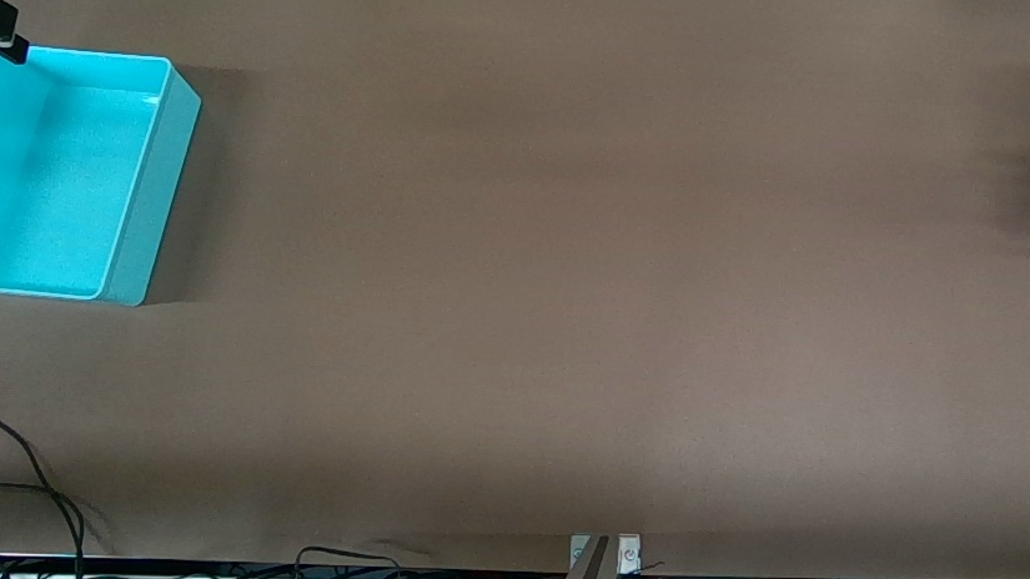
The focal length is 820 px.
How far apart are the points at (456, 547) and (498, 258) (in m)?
0.351
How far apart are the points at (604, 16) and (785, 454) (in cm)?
64.8
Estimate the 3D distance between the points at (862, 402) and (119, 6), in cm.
118.1
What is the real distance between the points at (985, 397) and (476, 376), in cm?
63.7
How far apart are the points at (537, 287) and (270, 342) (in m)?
0.346
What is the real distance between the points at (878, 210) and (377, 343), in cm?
67.7
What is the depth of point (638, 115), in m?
1.140
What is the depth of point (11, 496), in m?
0.981
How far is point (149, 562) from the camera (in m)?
0.959
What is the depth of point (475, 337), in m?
1.041
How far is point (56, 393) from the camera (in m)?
1.021
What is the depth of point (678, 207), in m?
1.095
